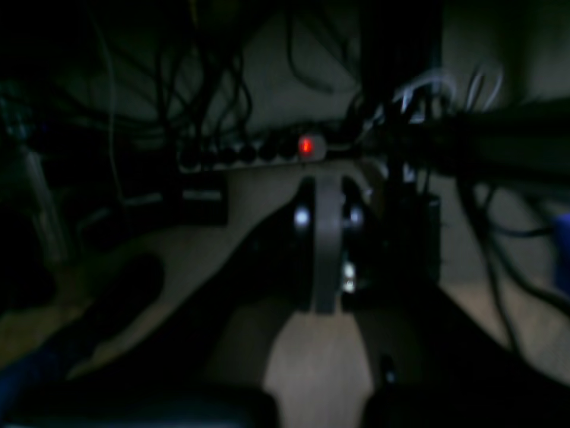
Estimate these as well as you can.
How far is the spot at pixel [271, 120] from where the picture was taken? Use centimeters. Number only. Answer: 45.5
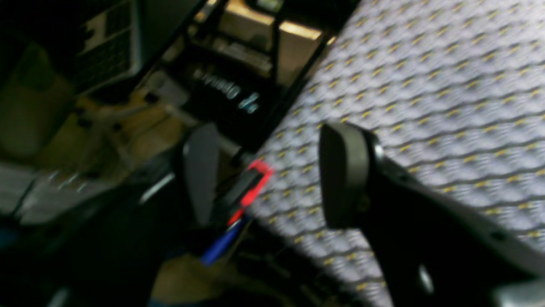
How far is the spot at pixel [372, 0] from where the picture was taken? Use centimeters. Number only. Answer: 36.3
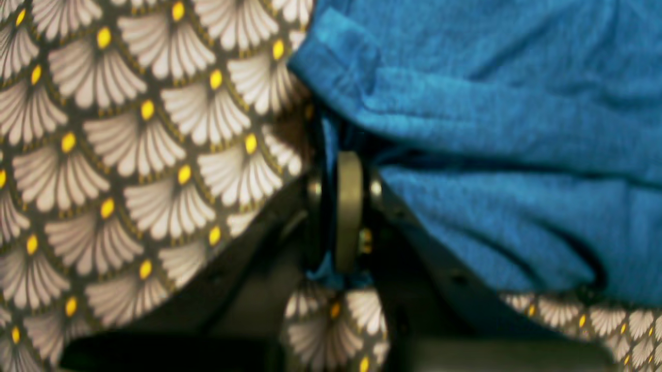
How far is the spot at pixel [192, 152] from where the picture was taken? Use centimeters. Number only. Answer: 10.6
